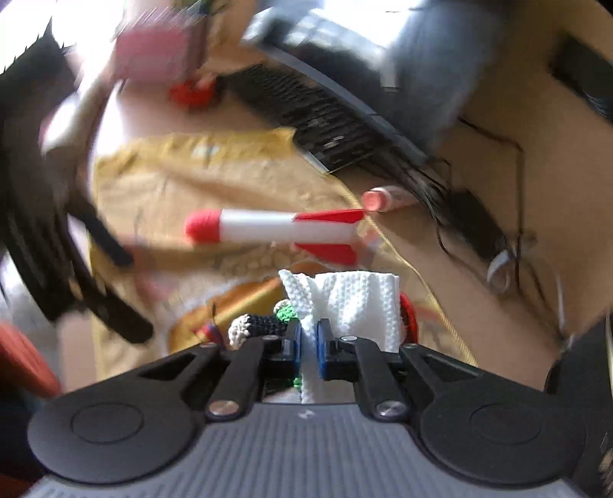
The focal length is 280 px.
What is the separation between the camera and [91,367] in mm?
160

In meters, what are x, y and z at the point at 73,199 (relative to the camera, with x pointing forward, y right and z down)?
(0.149, -0.163, -0.041)

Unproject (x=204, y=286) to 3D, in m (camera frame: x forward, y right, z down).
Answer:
(0.235, -0.087, 0.024)

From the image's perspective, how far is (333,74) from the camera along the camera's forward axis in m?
0.406

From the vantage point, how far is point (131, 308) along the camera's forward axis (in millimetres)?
127

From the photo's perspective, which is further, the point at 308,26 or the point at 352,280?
the point at 308,26

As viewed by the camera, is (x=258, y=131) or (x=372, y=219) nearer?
(x=372, y=219)

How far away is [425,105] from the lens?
28.7 centimetres

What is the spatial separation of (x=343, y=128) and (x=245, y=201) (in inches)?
8.52

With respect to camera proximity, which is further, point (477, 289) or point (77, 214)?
point (477, 289)

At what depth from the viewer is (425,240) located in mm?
356

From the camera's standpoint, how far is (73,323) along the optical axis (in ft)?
0.576

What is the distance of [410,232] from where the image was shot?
0.360 m

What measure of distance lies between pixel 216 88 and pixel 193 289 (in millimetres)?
424

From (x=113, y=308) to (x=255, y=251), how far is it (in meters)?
0.168

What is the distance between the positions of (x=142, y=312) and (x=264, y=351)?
0.164 meters

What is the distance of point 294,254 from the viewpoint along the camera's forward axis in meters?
0.281

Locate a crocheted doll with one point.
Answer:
(260, 325)
